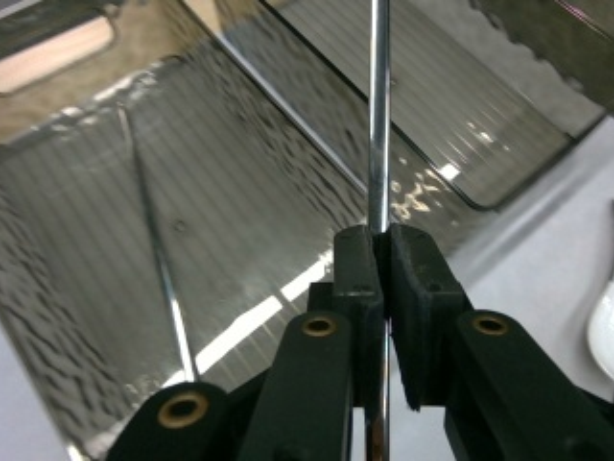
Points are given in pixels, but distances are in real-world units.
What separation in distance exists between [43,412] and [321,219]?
0.18 m

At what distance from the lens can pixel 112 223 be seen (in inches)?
10.84

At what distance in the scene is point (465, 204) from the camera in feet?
0.63

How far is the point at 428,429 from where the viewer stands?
0.22 metres

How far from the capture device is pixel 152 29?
307 mm

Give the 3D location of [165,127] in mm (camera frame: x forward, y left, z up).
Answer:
(304, 99, 73)

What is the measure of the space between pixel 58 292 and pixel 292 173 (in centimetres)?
15.1

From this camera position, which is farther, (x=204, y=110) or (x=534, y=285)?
(x=204, y=110)

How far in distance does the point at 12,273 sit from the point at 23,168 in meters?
0.11

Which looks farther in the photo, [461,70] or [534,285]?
[461,70]

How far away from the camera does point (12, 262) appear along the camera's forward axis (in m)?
0.22

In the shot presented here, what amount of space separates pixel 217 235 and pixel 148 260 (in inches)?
1.72

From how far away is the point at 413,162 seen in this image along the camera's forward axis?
0.21m

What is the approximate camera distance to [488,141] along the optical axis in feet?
0.96

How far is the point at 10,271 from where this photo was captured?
212 mm

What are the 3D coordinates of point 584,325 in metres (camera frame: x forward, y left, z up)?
(0.240, -0.171, -0.059)

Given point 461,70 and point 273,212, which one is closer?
point 273,212
